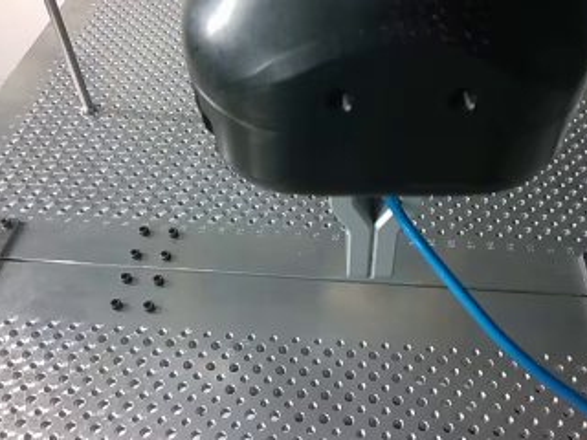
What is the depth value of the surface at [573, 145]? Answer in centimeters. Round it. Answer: 66cm
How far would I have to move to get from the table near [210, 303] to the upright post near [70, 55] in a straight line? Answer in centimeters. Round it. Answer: 35cm
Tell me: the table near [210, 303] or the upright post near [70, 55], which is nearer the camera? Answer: the table
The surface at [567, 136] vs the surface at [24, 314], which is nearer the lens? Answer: the surface at [24, 314]
